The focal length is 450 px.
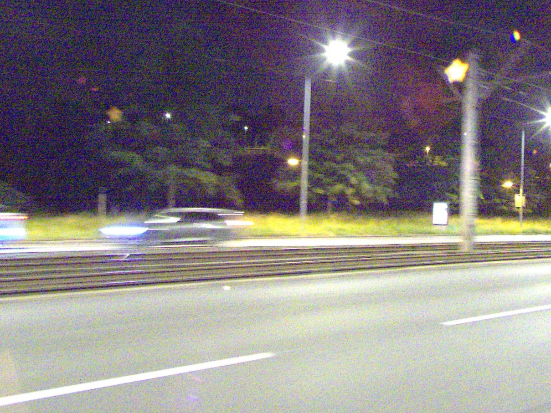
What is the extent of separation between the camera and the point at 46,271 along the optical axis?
8.49 metres

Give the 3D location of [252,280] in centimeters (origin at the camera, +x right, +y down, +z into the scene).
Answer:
(-41, 125, 791)

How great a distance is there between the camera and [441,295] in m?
7.25

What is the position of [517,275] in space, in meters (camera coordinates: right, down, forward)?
(5.06, 1.39, 9.50)

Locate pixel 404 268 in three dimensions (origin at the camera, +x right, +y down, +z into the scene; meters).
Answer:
(2.79, 1.30, 9.78)

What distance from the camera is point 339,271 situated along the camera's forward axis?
29.9ft

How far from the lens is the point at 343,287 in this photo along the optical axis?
751 cm

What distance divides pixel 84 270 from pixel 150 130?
2330cm

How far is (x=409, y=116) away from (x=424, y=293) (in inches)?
1762

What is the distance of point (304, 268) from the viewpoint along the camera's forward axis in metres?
9.81

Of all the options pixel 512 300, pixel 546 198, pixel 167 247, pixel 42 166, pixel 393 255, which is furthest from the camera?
pixel 546 198

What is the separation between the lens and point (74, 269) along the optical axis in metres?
8.82

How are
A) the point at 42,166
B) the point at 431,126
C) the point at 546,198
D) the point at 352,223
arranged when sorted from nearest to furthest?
the point at 352,223, the point at 42,166, the point at 431,126, the point at 546,198

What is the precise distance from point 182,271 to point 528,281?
7088 mm

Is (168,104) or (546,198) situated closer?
(168,104)

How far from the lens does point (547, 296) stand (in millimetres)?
7403

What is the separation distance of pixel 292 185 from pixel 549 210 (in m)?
53.0

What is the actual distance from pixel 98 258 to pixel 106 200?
34.8m

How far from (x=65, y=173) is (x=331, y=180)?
79.5ft

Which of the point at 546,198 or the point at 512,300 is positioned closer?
the point at 512,300

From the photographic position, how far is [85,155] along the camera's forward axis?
4242cm

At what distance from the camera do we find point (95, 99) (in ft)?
237
